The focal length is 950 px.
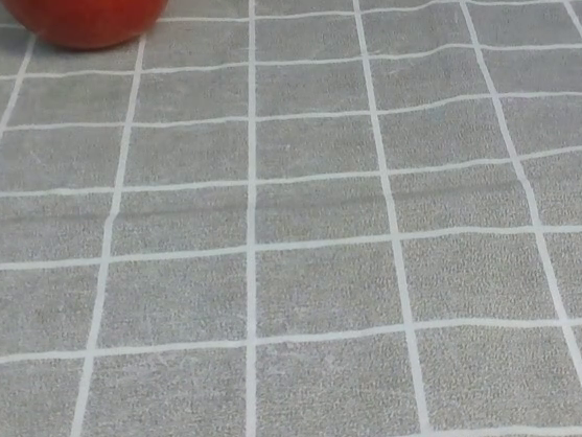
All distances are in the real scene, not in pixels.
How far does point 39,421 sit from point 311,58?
0.675 feet

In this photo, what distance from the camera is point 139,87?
401 mm

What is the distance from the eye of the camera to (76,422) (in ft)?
0.89

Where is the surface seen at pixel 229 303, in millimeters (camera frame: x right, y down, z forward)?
(-20, 27, 302)

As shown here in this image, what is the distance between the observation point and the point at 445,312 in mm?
292

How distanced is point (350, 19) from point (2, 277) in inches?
8.03

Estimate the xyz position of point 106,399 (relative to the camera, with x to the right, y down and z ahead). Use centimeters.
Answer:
(-5.3, 5.3, 27.6)

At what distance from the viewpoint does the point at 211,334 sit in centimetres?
29.3

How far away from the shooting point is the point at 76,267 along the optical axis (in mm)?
319

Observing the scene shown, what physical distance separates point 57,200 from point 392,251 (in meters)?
0.12

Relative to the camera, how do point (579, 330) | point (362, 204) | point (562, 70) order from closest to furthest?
1. point (579, 330)
2. point (362, 204)
3. point (562, 70)

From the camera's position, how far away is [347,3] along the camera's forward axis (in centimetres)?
44.7

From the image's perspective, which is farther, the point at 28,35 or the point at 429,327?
the point at 28,35

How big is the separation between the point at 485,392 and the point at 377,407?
3.1 centimetres

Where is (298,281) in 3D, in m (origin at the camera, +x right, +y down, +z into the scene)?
(0.002, 0.021, 0.307)

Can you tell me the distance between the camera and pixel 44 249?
32.7 cm

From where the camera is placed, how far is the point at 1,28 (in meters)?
0.44

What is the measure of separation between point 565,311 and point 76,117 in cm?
20.8

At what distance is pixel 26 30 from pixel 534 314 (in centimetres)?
27.2

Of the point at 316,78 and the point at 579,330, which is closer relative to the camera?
the point at 579,330

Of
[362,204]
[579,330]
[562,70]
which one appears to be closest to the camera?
[579,330]

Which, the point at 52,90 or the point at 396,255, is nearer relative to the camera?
the point at 396,255

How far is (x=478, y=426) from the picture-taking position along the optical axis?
0.26 m
